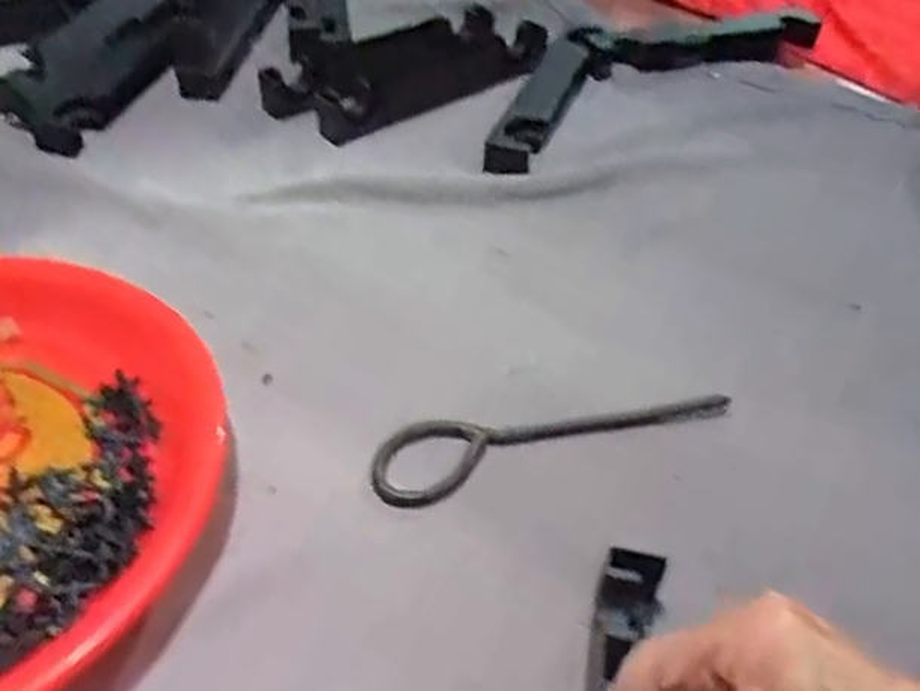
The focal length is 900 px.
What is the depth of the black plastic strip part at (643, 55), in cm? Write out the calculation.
Edges: (484, 164), (820, 17)
Real span ≈ 27.4 cm
Apparent span = sqrt((820 - 484)^2 + (164 - 17)^2) = 367 px
Depth = focal length * real span / apparent span = 900 * 27.4 / 367 = 67.2 cm
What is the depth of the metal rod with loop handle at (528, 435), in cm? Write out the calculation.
Edges: (380, 498), (717, 394)
Real span ≈ 17.0 cm
Apparent span = sqrt((717 - 380)^2 + (498 - 394)^2) = 353 px
Depth = focal length * real span / apparent span = 900 * 17.0 / 353 = 43.3 cm
